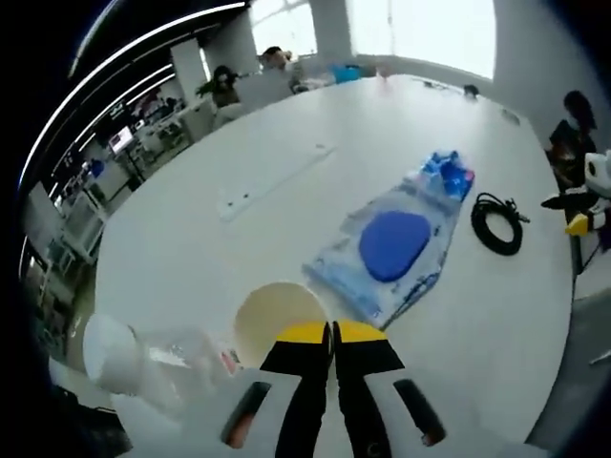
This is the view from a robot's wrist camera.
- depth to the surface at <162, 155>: 284 cm
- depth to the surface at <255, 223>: 30 cm
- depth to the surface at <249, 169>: 41 cm
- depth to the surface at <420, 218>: 25 cm
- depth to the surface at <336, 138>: 44 cm
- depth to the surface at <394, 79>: 104 cm
